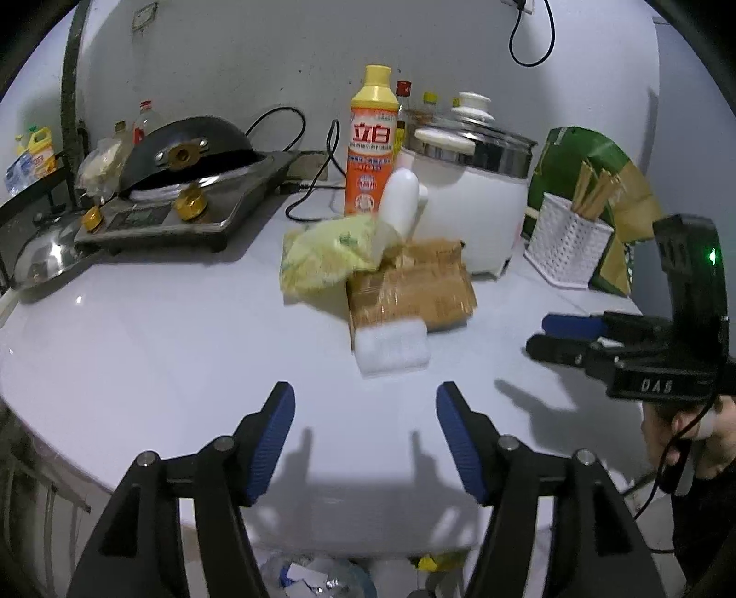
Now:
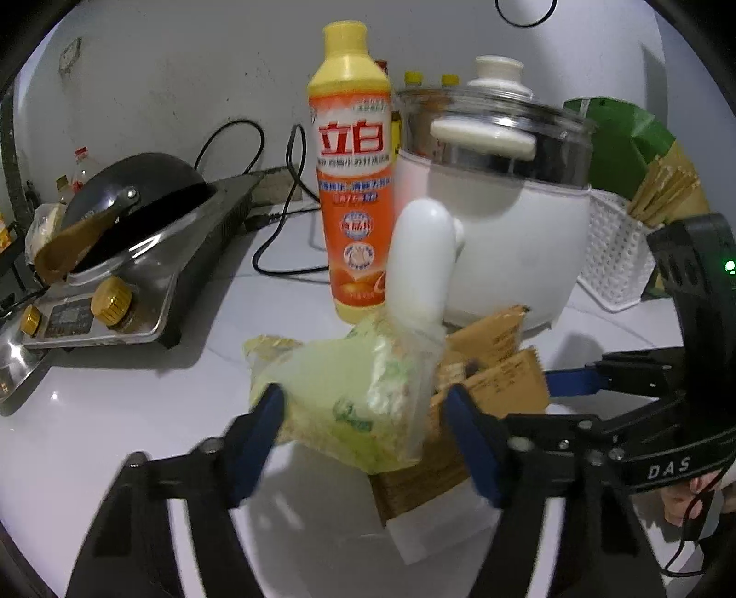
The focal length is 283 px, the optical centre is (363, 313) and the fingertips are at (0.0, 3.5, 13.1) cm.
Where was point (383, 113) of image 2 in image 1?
[392, 122]
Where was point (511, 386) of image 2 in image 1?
[444, 277]
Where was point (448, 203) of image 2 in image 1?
[421, 175]
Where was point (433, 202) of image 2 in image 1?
[409, 171]
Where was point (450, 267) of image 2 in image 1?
[414, 206]
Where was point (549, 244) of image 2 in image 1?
[485, 207]
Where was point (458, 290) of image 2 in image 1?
[422, 228]
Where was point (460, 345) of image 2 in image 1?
[413, 249]
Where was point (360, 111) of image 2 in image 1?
[378, 119]
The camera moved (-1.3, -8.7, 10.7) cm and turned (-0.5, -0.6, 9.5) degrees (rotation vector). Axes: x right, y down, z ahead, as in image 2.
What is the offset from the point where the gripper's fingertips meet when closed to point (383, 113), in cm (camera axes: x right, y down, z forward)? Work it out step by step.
In image 1: (392, 122)
Lens distortion: too large to triangulate
Depth ~ 13.9 cm
Right of the camera ~ 1.2 cm
Down from the camera ~ -12.1 cm
Offset = (right, down, depth) - fingertips = (1.2, -12.1, 13.9) - (0.0, 3.5, 13.1) = (1.2, -15.6, 0.8) cm
Would the fingertips close on that exact spot? no
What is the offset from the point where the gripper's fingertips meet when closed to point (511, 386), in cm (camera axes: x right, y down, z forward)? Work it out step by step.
In image 1: (444, 277)
Lens distortion: too large to triangulate
Depth ~ 14.2 cm
Right of the camera ~ 8.5 cm
Down from the camera ~ 4.1 cm
Offset = (right, down, depth) - fingertips = (8.5, 4.1, 14.2) - (0.0, 3.5, 13.1) = (8.5, 0.6, 1.1) cm
Would the fingertips close on that exact spot? no
